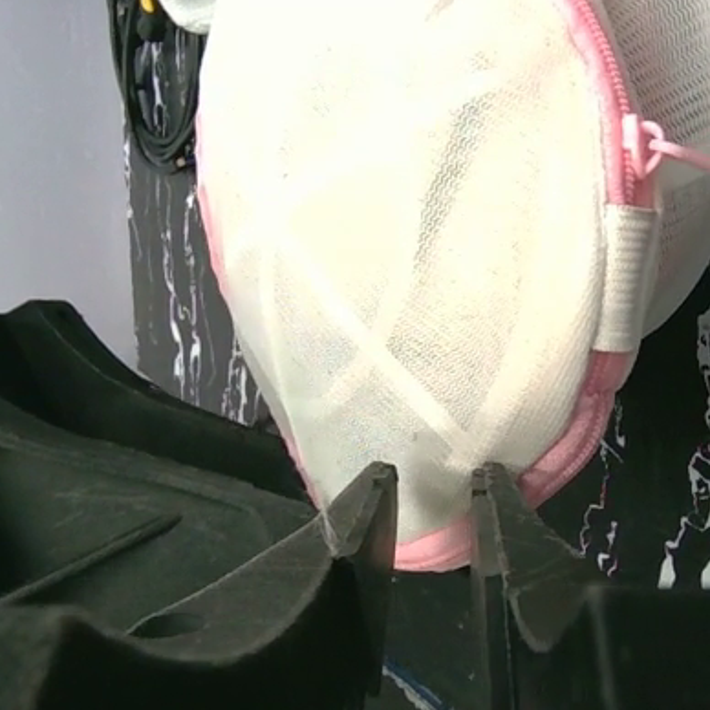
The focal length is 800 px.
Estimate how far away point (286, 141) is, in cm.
16.9
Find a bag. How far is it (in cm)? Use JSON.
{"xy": [465, 207], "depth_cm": 14.7}
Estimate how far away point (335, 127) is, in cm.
16.0
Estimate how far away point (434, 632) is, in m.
0.337
